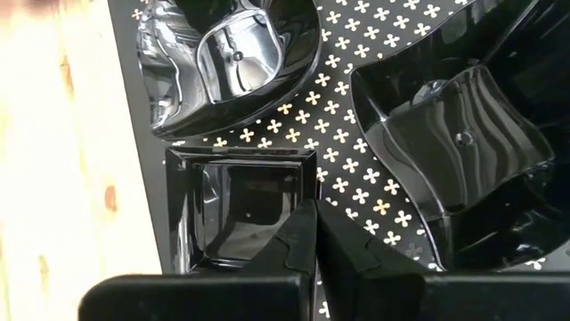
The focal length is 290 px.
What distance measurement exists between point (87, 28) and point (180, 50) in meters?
0.33

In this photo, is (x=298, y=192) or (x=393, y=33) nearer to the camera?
(x=298, y=192)

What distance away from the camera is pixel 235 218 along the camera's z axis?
0.13m

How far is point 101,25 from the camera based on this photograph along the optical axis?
1.218ft

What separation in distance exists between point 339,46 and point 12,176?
1.461 ft

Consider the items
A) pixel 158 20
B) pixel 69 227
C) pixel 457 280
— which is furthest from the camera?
pixel 69 227

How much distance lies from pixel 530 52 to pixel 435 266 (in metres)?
0.10

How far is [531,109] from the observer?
0.399 ft

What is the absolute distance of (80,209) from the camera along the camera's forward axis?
0.34m

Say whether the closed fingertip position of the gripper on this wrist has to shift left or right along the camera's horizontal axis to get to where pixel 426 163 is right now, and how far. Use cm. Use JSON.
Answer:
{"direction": "right", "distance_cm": 5.2}

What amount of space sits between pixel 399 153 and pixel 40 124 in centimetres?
44.3

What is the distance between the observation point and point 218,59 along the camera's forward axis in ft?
0.50

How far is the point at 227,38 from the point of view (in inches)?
6.06

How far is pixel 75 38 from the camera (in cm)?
37.6

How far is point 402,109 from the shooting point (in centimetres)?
13.9

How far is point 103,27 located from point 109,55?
1.64 inches

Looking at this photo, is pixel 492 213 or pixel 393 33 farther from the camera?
pixel 393 33

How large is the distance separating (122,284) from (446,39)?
0.14 metres

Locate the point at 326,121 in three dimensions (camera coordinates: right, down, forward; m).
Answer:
(0.018, -0.020, 0.150)

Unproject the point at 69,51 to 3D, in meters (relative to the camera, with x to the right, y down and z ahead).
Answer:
(-0.290, -0.144, 0.375)

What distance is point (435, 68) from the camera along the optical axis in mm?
133

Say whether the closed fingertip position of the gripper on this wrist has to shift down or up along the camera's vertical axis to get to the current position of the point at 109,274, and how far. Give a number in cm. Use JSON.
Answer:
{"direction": "down", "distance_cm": 11.0}

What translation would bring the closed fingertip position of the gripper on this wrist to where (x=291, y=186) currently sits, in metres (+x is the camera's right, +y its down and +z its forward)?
(-0.010, -0.007, 0.020)

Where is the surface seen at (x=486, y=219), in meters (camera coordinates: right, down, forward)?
(0.083, 0.025, 0.121)

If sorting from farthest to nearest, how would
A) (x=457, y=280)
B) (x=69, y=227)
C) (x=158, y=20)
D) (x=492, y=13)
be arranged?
(x=69, y=227) → (x=158, y=20) → (x=492, y=13) → (x=457, y=280)

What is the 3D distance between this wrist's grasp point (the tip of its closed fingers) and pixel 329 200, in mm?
37

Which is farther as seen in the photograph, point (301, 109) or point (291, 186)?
point (301, 109)
